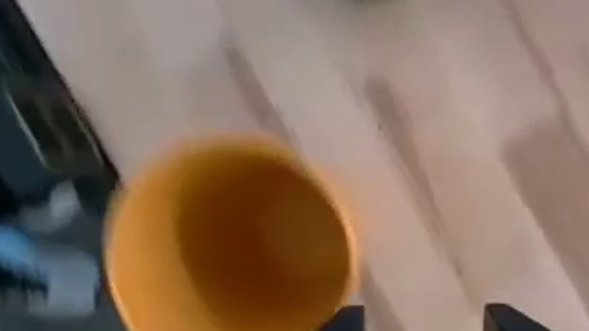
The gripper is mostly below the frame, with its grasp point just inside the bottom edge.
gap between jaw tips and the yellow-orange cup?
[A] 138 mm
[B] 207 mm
[B] 207 mm

